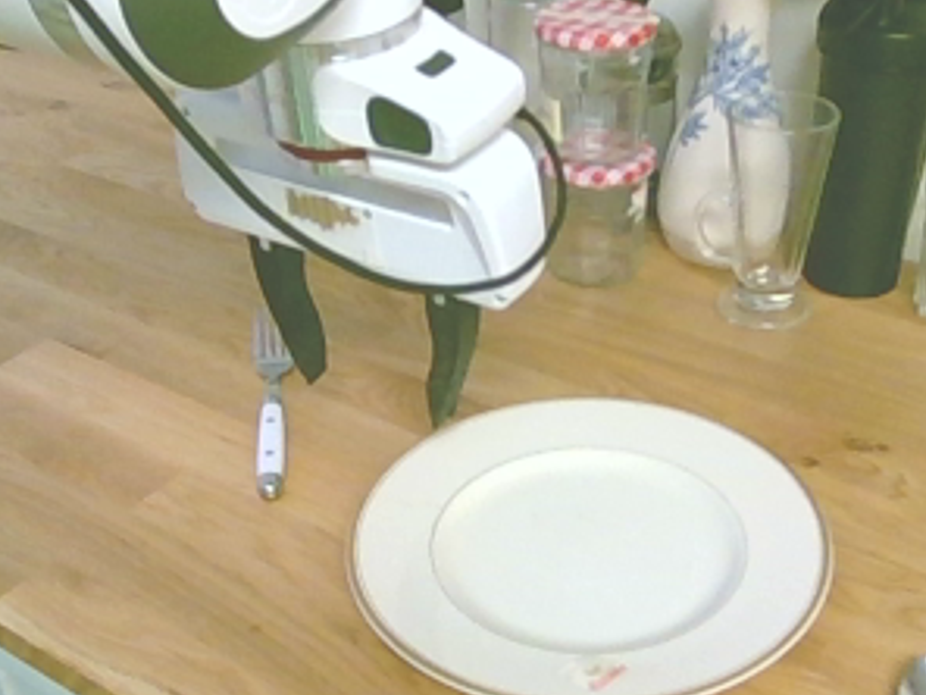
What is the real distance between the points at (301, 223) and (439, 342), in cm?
8.8
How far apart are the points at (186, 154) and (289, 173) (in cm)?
6.4
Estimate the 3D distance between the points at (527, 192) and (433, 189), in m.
0.042
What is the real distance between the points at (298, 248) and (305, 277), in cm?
1.8
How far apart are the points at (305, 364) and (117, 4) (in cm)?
29.0
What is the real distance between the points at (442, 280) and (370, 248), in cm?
4.1
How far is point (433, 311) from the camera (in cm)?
61.0
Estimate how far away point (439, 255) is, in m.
0.575
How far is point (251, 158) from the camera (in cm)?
60.2
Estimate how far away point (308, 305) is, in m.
0.667
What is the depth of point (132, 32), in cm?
41.9
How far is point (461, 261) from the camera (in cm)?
57.0
